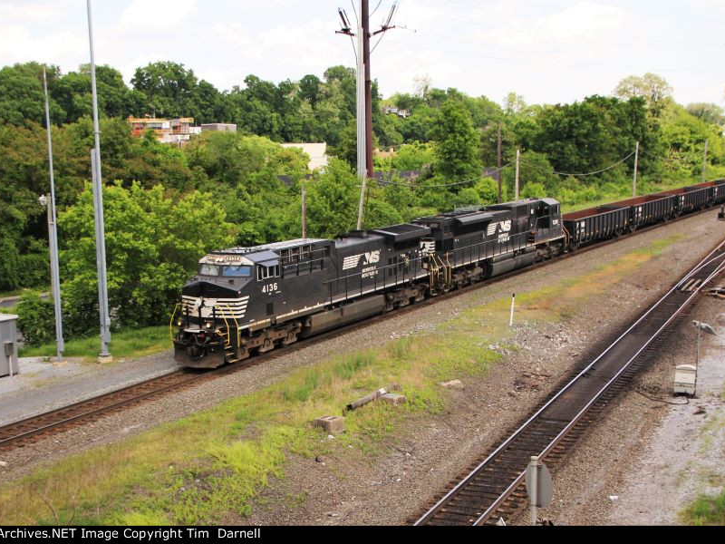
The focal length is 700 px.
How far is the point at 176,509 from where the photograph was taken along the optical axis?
1138 centimetres

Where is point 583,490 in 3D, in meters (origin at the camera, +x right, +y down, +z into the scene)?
(4.16, 4.11, 13.25)

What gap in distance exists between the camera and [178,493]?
12.0 m

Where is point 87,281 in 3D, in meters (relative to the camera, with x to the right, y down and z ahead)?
(-10.62, 0.37, 26.62)

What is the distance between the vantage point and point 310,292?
929 inches

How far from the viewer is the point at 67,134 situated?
5447 cm

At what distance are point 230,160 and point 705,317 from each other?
136ft

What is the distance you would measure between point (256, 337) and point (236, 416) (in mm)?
6075

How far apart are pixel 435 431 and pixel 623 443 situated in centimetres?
415

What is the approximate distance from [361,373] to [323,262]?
6.13m

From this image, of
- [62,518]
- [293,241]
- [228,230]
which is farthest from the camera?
[228,230]

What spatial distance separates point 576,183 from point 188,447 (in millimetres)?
67213

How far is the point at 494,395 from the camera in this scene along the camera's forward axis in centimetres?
1893

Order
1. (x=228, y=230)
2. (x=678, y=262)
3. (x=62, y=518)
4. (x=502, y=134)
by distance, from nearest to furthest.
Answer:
(x=62, y=518) → (x=228, y=230) → (x=678, y=262) → (x=502, y=134)

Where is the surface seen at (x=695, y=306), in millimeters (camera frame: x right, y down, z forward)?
(13698, 1398, 29024)

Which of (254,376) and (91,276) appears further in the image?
(91,276)

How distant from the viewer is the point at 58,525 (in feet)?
33.5

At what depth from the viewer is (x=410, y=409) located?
16.7 m

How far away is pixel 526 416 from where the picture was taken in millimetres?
17425

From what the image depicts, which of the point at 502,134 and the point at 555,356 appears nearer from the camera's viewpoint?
the point at 555,356

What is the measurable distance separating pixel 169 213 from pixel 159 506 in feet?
61.2

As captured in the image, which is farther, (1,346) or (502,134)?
(502,134)

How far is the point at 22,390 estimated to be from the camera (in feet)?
63.3
